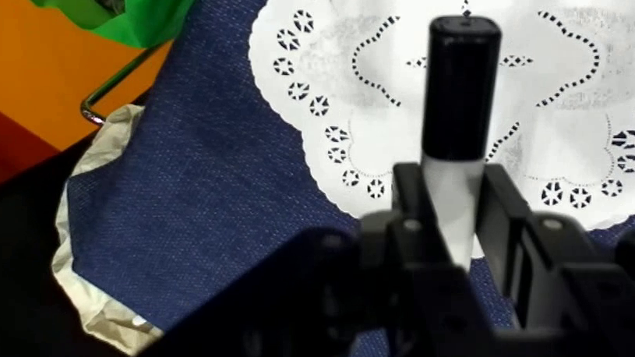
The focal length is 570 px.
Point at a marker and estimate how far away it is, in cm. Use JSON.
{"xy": [460, 90], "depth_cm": 15.8}
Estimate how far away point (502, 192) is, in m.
0.15
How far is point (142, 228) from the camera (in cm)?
43.2
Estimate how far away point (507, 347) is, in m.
0.09
